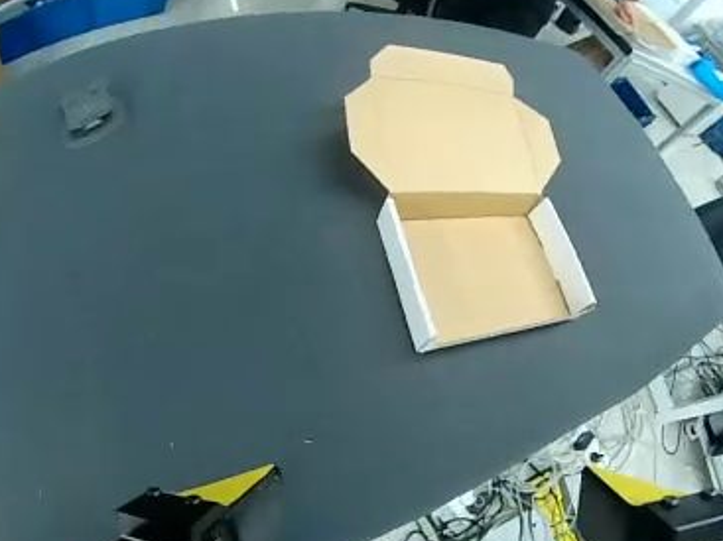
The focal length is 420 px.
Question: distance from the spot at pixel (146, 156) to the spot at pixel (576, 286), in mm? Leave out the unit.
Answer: 488

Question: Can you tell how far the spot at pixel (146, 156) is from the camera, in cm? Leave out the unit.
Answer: 39.7

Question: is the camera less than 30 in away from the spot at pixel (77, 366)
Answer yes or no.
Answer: Yes

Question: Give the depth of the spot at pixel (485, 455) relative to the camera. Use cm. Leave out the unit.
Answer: 33.1

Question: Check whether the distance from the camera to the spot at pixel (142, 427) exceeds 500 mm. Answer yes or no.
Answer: No

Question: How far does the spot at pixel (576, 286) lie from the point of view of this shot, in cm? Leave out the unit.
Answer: 40.8

